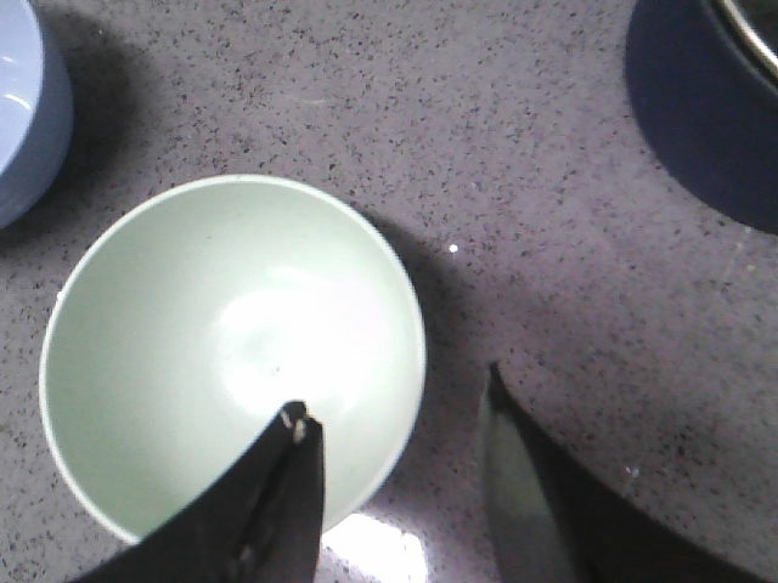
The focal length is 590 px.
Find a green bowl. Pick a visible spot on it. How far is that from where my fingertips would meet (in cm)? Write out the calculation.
Where the fingertips would meet: pixel (397, 440), depth ≈ 11.7 cm
Green bowl: pixel (232, 352), depth ≈ 25.1 cm
Ahead = object depth - fingertip depth = 25.1 - 11.7 = 13.4 cm
Right of the fingertips ≈ -6.8 cm
Down from the fingertips ≈ -0.1 cm
Total distance = √(ahead² + right² + down²) = √(13.4² + (-6.8)² + (-0.1)²) = 15.0 cm
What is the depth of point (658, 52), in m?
0.21
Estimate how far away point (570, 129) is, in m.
0.26
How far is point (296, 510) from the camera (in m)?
0.10
